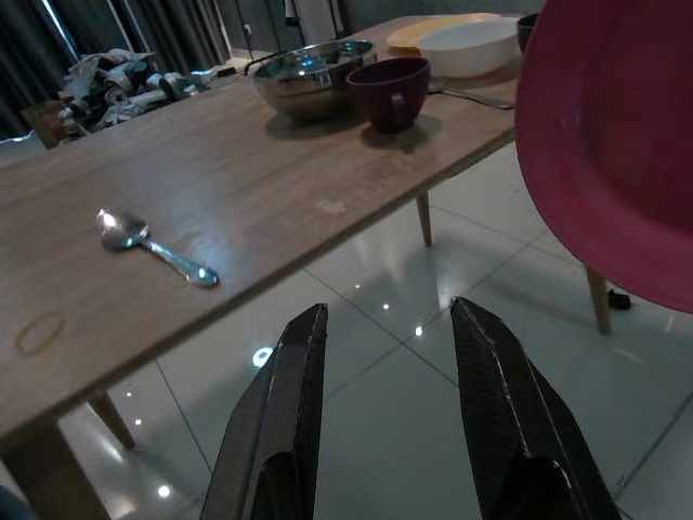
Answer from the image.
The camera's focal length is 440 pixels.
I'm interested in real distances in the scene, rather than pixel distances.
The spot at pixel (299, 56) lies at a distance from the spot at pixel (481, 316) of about 62.1 cm.
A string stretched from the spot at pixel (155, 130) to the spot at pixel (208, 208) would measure 37.1 cm.
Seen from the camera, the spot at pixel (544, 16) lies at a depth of 24.2 cm.
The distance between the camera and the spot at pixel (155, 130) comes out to 72.5 cm.
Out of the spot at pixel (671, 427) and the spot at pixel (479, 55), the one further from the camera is the spot at pixel (671, 427).
